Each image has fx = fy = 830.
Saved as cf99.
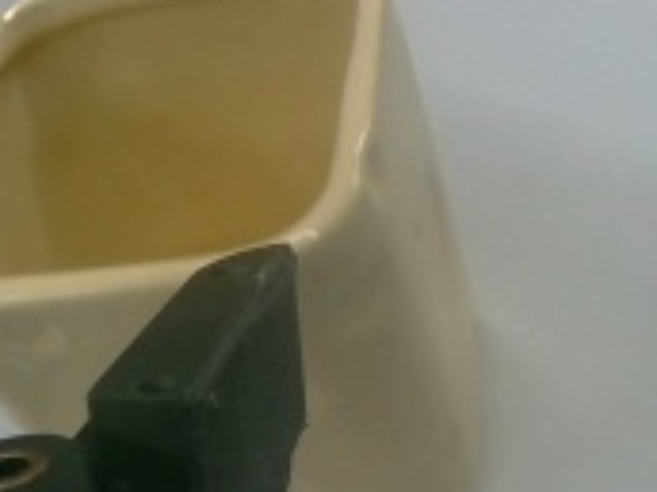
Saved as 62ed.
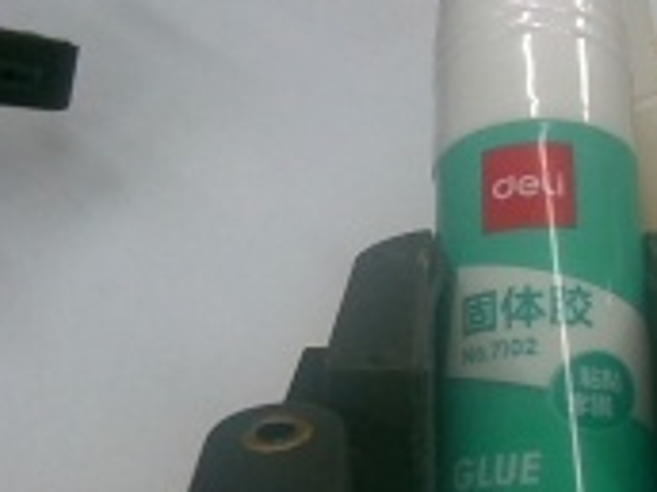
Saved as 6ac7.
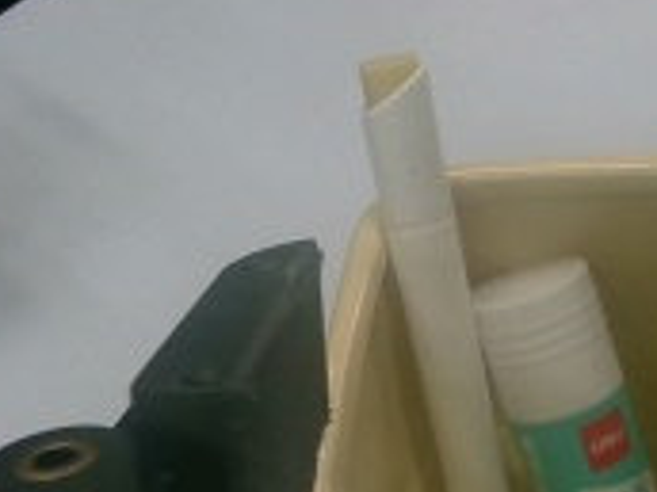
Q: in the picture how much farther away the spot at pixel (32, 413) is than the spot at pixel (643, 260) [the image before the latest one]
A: 17.4 cm
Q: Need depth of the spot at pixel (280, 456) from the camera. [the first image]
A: 9.1 cm
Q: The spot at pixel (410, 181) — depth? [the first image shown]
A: 14.9 cm
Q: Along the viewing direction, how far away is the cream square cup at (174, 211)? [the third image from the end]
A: 20.8 cm
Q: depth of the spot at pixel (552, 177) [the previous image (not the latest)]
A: 9.8 cm
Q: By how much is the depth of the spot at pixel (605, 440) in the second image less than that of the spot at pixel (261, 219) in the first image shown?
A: 12.7 cm
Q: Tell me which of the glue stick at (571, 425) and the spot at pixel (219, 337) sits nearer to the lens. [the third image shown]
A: The spot at pixel (219, 337)
